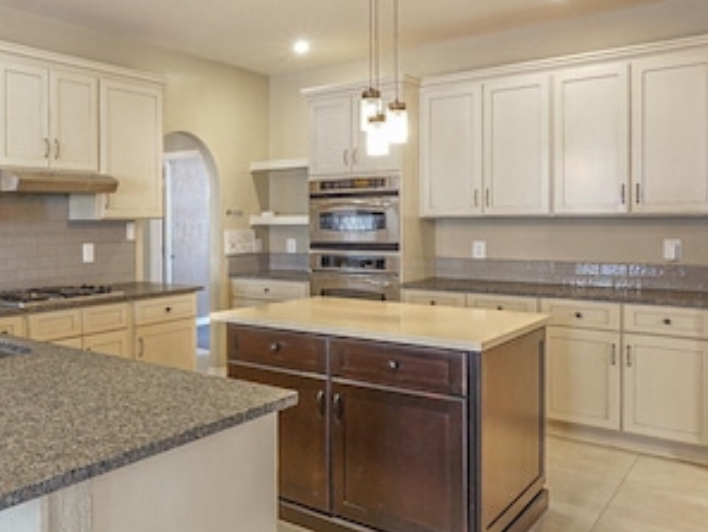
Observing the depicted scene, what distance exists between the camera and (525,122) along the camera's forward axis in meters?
5.00

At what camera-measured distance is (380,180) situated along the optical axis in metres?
5.32

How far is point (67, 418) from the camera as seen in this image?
4.84ft

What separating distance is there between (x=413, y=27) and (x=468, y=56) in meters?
0.59

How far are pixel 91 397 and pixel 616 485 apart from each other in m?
3.15

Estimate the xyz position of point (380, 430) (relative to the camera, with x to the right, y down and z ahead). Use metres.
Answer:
(0.08, 0.66, 2.91)

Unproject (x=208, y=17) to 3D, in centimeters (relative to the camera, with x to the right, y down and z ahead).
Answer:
(-99, -168, 451)

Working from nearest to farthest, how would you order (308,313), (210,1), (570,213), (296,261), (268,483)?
(268,483), (308,313), (210,1), (570,213), (296,261)

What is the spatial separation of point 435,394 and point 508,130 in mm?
2775

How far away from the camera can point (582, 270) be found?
524cm

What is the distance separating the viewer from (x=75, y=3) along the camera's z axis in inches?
157

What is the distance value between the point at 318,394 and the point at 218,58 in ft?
11.9

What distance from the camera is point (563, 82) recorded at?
4867mm

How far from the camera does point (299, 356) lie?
305cm

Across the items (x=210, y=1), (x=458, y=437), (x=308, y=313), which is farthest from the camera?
(x=210, y=1)

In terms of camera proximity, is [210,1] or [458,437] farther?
[210,1]

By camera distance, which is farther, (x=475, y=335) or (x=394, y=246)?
(x=394, y=246)

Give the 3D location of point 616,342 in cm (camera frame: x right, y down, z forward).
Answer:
(147, 44, 457)

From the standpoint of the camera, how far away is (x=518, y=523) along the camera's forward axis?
10.4ft

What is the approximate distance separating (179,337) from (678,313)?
2909 mm

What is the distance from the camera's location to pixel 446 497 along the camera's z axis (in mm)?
2814

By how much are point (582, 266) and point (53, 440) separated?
14.6 ft

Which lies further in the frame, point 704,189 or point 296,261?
point 296,261
